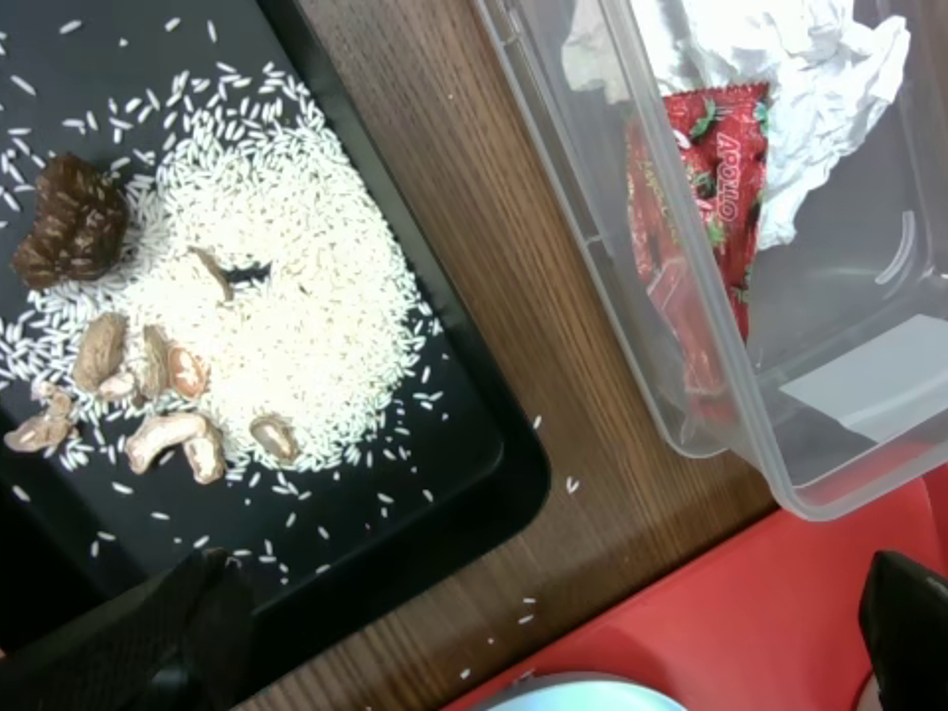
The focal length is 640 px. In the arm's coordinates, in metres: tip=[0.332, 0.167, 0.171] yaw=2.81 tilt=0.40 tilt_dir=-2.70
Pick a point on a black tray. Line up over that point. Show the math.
Black tray: pixel (478, 457)
Spot straight below the gripper: (427, 361)
Error right in the image ~ 0.021 m
Error up in the image ~ -0.043 m
Image right, in the arm's axes = (cos(yaw), sin(yaw)) = (cos(2.81), sin(2.81)) = (-0.946, 0.326)
Image up, in the arm's axes = (-sin(yaw), cos(yaw)) = (-0.326, -0.946)
Move = error right * image right + error up * image up = 0.021 * (-0.946, 0.326) + (-0.043) * (-0.326, -0.946) = (-0.006, 0.048) m
Target = tip + move = (0.332, 0.167) + (-0.006, 0.048) = (0.326, 0.215) m
Length of the move = sqrt((-0.006)**2 + 0.048**2) = 0.048 m
Lined up already (within 0.02 m)? 0.048 >= 0.02, so no
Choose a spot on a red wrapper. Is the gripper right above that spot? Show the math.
Red wrapper: pixel (715, 115)
Spot straight below the gripper: (427, 361)
Error right in the image ~ 0.112 m
Error up in the image ~ 0.099 m
Image right, in the arm's axes = (cos(yaw), sin(yaw)) = (cos(2.81), sin(2.81)) = (-0.946, 0.326)
Image up, in the arm's axes = (-sin(yaw), cos(yaw)) = (-0.326, -0.946)
Move = error right * image right + error up * image up = 0.112 * (-0.946, 0.326) + 0.099 * (-0.326, -0.946) = (-0.138, -0.057) m
Target = tip + move = (0.332, 0.167) + (-0.138, -0.057) = (0.194, 0.110) m
Length of the move = sqrt((-0.138)**2 + (-0.057)**2) = 0.149 m
Lined up (within 0.02 m)? 0.149 >= 0.02, so no
